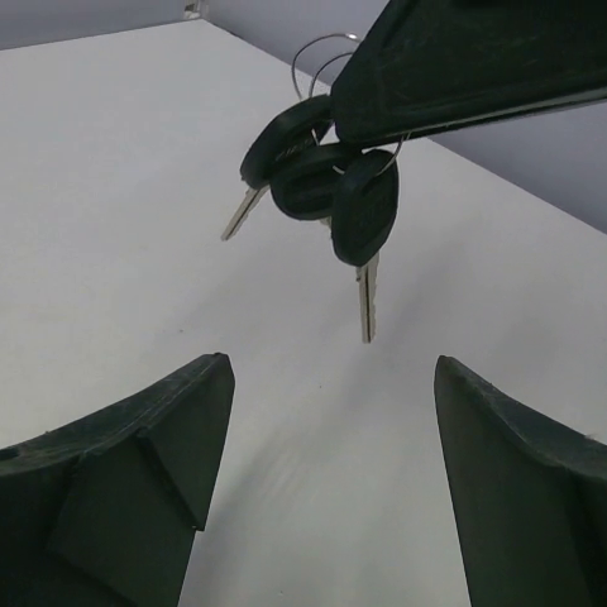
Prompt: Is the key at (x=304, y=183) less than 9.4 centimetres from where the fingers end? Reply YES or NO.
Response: YES

